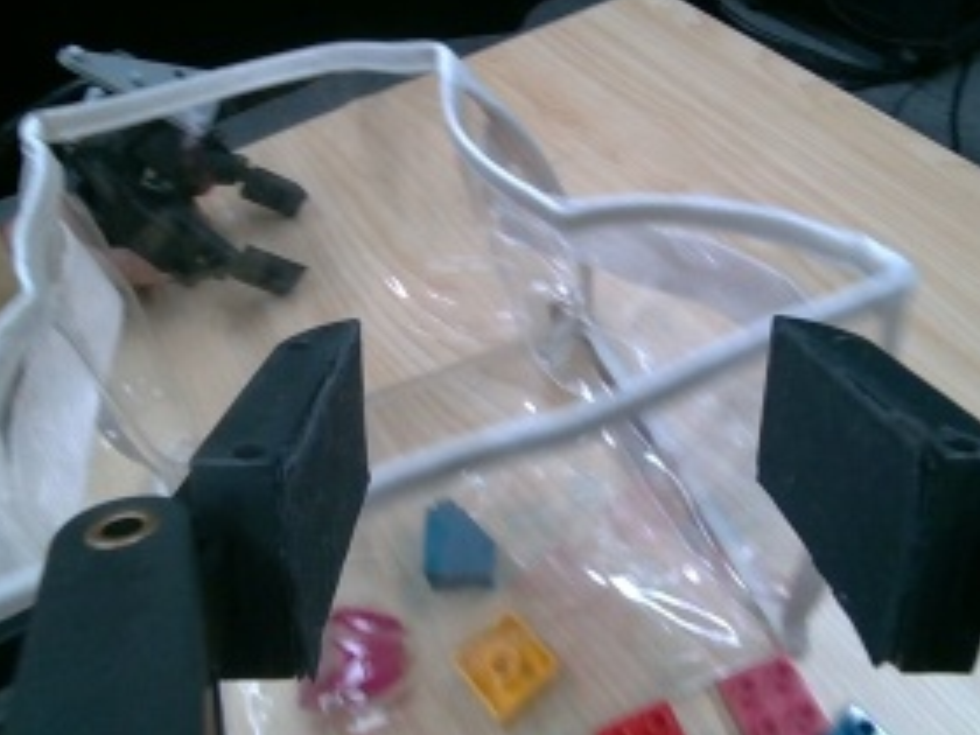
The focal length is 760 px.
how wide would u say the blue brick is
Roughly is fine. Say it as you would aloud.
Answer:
Thirty millimetres.
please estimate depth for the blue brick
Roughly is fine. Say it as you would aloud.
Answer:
Three hundred twenty-one millimetres.
